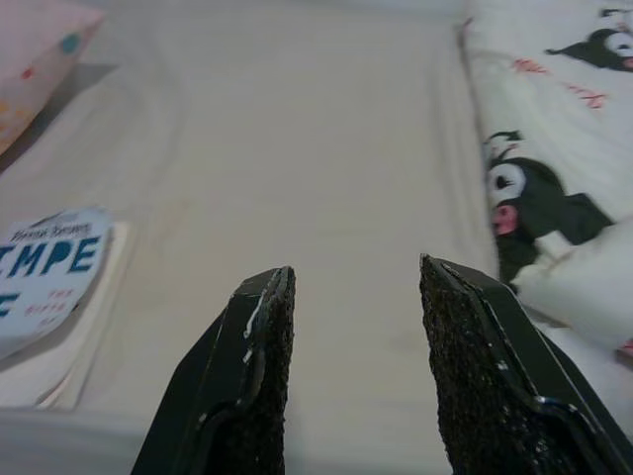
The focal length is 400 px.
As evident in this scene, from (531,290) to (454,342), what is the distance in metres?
0.368

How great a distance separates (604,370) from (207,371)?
43.5 centimetres

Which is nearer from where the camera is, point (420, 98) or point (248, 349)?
point (248, 349)

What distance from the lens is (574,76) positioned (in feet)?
2.017

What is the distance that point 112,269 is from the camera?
16.70 inches

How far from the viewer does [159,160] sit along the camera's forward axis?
52.7cm

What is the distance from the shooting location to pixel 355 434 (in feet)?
1.156

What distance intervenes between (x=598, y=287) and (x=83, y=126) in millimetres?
651

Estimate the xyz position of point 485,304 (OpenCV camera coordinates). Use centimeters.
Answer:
(3.0, 1.2, 7.5)

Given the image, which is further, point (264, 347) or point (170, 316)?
point (170, 316)

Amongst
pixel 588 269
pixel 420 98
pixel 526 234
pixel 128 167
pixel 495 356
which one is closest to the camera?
pixel 495 356

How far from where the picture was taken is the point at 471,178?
53.8 centimetres

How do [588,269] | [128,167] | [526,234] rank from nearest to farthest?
1. [588,269]
2. [526,234]
3. [128,167]

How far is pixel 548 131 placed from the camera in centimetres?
52.7

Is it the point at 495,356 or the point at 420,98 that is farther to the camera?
the point at 420,98

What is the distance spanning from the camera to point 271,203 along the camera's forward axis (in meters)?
0.496

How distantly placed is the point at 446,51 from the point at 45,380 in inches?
30.88

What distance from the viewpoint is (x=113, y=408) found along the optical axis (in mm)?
353

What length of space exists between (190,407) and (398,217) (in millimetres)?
450

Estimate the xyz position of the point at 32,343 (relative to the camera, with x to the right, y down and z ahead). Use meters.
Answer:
(-0.270, 0.095, 0.370)

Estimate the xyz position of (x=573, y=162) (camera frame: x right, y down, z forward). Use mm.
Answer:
(306, -96, 491)

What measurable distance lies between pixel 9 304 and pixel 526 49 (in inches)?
30.93

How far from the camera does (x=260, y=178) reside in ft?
1.703
